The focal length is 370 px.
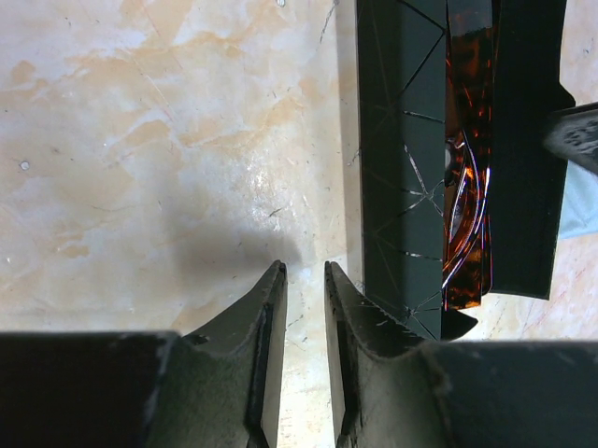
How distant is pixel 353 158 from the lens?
0.16 meters

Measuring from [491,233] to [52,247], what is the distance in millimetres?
190

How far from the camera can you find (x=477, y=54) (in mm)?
160

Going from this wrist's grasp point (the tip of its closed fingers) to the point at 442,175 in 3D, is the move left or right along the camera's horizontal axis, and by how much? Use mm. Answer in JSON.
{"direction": "right", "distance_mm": 55}

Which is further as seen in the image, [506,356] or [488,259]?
[488,259]

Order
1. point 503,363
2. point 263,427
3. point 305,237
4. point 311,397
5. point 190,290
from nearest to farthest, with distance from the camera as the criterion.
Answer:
point 503,363
point 263,427
point 190,290
point 305,237
point 311,397

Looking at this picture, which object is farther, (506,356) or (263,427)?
(263,427)

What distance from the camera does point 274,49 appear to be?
0.14 metres

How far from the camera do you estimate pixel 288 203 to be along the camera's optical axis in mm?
152

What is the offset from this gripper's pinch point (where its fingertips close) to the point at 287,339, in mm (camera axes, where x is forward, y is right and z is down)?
(16, -8, 33)

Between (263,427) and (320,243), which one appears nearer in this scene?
(263,427)

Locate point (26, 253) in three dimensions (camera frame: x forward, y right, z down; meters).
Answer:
(0.111, -0.085, 0.009)

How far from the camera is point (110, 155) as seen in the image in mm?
117

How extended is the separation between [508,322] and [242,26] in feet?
0.83

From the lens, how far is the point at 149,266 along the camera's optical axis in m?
0.13

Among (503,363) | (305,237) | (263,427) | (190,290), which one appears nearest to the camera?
(503,363)

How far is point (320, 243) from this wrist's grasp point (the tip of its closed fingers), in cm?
1.9

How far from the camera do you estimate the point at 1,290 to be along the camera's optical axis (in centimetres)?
11.0

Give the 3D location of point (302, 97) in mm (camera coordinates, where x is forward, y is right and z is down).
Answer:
(146, -1, -51)

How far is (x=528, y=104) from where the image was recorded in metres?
0.17

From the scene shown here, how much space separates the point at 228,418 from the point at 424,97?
0.13 metres

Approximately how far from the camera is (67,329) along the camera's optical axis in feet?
0.40

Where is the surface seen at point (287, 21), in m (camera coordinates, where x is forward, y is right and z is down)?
(0.137, -0.006, -0.077)

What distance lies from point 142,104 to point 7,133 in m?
0.04

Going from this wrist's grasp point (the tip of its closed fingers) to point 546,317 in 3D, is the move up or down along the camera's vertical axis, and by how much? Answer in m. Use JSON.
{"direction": "down", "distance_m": 0.054}

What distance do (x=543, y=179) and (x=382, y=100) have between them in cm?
10.2
